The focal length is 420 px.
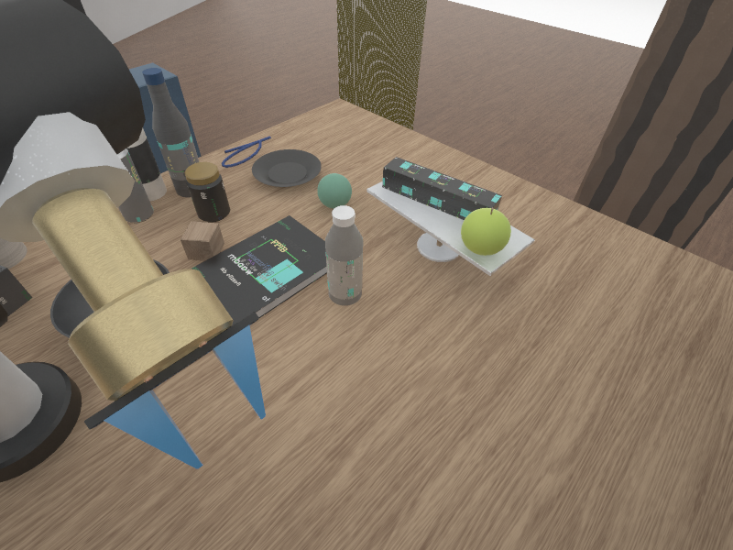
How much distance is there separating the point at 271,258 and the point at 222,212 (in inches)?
6.41

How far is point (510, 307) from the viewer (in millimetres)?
654

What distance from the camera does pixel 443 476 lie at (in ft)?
1.567

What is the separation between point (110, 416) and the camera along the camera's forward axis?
0.764ft

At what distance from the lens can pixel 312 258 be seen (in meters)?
0.695

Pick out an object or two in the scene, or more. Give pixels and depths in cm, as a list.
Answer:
- jar (207, 192): 72.7 cm
- book (266, 269): 67.5 cm
- ball (334, 191): 76.9 cm

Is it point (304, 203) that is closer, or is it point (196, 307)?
point (196, 307)

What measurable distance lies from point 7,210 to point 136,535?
37.0 cm

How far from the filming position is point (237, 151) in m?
0.947

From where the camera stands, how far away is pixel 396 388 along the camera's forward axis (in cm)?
55.3

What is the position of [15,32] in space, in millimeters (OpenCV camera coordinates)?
(-193, -133, 228)

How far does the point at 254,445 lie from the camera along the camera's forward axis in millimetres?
497

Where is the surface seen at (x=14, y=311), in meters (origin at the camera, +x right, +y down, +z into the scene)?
(-0.530, 0.054, 0.625)

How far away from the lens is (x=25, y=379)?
0.472 metres

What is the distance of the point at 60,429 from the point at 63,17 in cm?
44.3

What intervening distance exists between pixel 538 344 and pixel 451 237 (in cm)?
20.2

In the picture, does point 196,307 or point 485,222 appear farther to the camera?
point 485,222

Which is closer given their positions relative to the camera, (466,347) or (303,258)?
(466,347)
